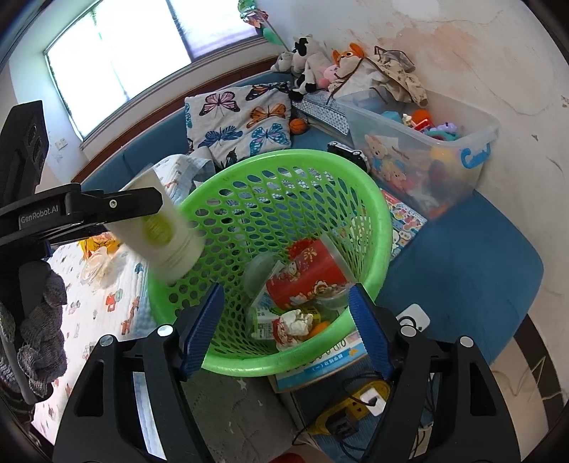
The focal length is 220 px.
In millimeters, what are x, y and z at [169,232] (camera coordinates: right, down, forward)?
(-89, 2, 150)

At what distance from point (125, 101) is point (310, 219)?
2.149 m

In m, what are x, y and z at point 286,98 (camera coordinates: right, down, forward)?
(-0.002, -0.712, 1.038)

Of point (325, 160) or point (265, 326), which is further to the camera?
point (265, 326)

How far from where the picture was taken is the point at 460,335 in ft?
0.965

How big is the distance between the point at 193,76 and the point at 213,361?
2015 millimetres

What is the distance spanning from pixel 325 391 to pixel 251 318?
0.696 feet

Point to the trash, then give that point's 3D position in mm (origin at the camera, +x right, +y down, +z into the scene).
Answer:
(305, 277), at (26, 63, 290)

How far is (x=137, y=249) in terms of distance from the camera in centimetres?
13.7

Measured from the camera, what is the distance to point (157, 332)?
68 mm

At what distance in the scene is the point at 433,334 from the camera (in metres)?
0.319

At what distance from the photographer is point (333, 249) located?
28.6cm

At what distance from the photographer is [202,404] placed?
0.158 m

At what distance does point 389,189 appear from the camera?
595mm

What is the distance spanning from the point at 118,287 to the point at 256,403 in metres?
0.265

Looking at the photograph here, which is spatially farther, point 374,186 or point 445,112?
point 445,112

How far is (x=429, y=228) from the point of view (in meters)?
0.472

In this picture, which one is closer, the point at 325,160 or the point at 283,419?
the point at 325,160
